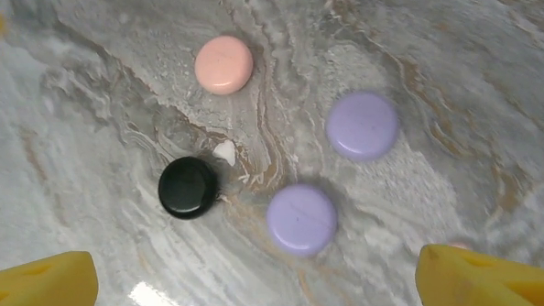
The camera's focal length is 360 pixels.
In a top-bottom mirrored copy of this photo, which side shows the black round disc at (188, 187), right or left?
left
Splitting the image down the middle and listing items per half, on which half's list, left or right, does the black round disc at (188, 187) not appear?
right
